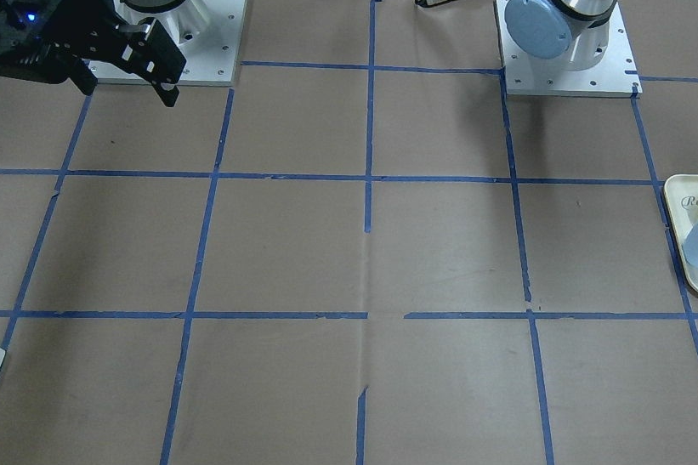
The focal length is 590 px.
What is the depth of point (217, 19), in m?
1.106
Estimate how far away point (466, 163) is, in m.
0.993
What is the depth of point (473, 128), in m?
1.030
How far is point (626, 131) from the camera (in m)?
1.040
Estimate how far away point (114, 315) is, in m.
0.834
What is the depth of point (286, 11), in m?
1.154
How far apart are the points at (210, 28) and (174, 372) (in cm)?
63.5
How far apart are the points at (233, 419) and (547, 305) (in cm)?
46.3
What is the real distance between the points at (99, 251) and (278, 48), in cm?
48.1
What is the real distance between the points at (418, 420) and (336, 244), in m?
0.290
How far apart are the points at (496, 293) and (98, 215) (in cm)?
62.0
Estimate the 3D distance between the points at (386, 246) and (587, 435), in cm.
38.8
